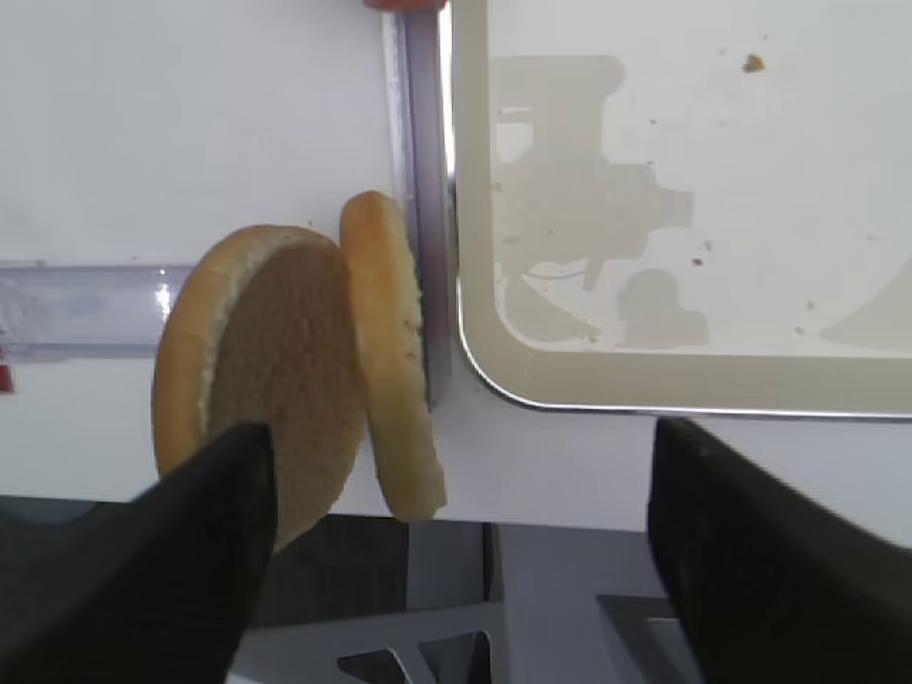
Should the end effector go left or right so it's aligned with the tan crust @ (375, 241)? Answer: left
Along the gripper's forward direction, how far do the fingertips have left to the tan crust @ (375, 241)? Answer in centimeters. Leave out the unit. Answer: 6.0
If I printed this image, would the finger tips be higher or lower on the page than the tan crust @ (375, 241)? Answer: lower
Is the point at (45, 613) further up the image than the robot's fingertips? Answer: no
